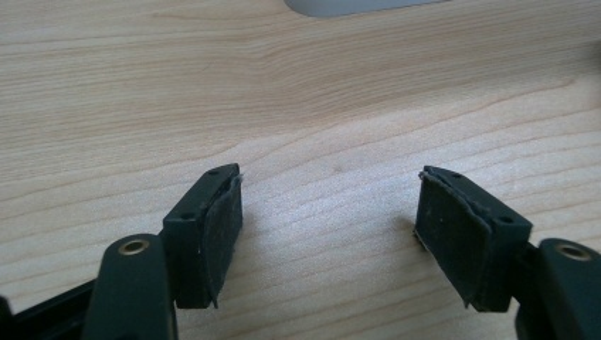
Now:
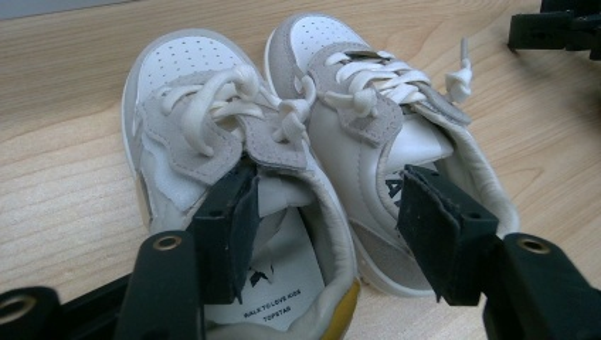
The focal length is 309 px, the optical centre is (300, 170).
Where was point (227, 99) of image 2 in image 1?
out of view
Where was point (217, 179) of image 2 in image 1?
moved
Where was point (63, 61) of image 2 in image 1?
[501, 37]
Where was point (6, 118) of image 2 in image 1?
[476, 85]
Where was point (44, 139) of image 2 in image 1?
[522, 108]
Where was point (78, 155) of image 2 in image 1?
[566, 127]
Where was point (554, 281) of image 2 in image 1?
on the gripper
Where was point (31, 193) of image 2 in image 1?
[538, 162]
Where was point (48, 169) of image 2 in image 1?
[542, 139]
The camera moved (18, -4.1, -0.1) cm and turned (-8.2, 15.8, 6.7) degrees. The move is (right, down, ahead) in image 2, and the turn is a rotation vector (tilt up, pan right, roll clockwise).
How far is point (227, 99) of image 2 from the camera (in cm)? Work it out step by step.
In image 1: out of view, so can't triangulate
Estimated depth ≈ 9.0 cm
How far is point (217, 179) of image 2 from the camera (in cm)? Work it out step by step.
In image 1: it moved, so can't triangulate
Estimated depth ≈ 7.9 cm
